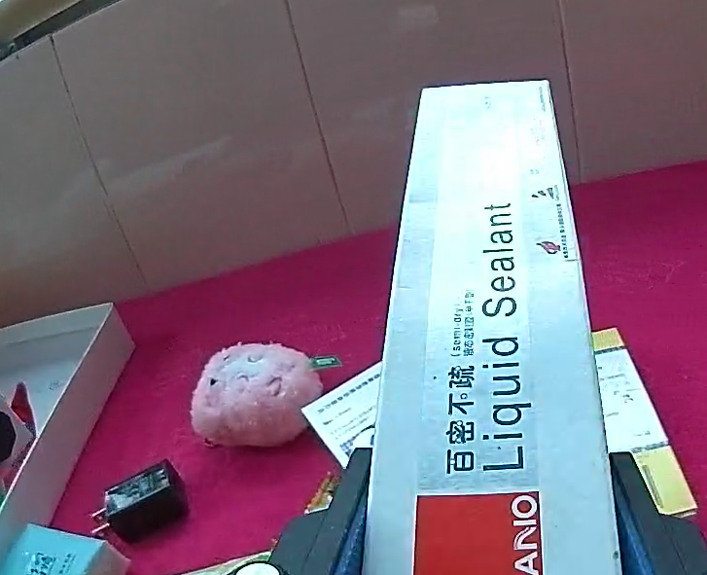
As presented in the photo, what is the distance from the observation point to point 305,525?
9.0 centimetres

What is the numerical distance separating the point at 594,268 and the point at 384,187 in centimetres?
18.7

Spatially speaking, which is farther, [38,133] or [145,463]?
[38,133]

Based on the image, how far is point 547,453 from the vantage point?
0.092 meters

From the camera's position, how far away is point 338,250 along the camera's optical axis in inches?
18.98

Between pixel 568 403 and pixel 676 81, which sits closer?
pixel 568 403

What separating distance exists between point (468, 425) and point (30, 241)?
0.532 meters

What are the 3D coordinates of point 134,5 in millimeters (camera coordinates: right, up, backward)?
(-180, 215, -409)

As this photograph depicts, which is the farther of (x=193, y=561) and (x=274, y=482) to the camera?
(x=274, y=482)

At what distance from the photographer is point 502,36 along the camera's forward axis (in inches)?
16.13

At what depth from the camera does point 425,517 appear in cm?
9.1

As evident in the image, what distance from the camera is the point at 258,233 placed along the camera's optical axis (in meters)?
0.502

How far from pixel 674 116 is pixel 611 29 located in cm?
9.2

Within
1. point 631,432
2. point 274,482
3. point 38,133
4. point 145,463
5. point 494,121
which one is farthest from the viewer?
point 38,133

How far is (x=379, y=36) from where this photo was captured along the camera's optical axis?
0.417m

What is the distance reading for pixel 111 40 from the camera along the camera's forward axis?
0.423m

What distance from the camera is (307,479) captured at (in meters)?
0.286

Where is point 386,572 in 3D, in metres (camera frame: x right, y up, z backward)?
(0.004, -0.044, -0.085)

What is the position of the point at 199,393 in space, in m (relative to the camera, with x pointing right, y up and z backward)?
(-0.084, -0.055, -0.312)

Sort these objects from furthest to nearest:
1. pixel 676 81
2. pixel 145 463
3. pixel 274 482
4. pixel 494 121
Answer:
pixel 676 81 > pixel 145 463 > pixel 274 482 > pixel 494 121

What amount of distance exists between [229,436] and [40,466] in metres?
0.132

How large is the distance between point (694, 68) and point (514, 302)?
0.413m

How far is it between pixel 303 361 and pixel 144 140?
10.41 inches
